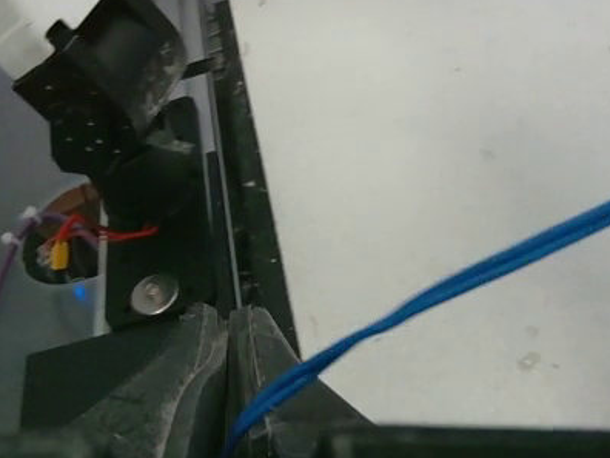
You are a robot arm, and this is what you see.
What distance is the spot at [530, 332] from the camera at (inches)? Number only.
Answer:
13.6
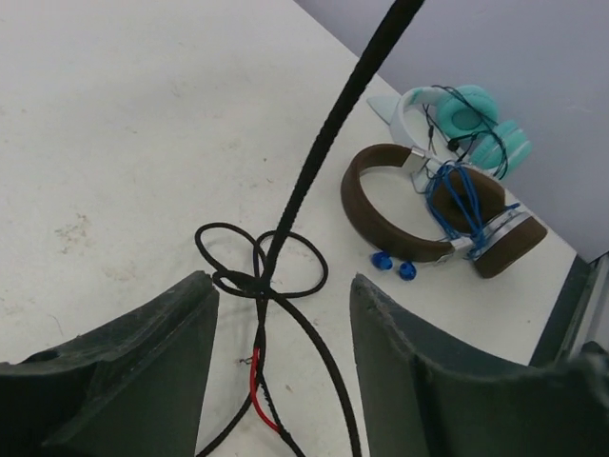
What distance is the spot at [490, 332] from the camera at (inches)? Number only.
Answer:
16.7
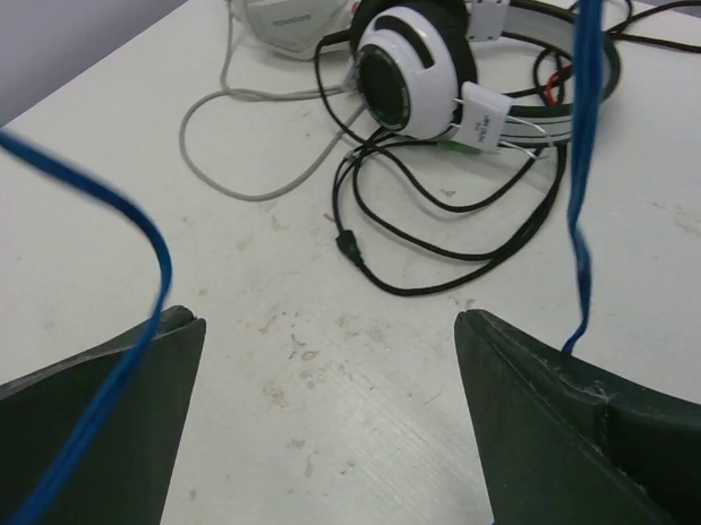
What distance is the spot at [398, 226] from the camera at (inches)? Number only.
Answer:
14.4
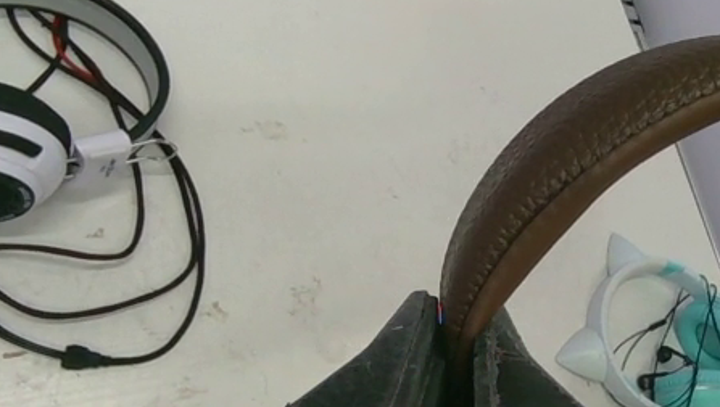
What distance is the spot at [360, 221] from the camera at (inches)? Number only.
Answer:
23.8
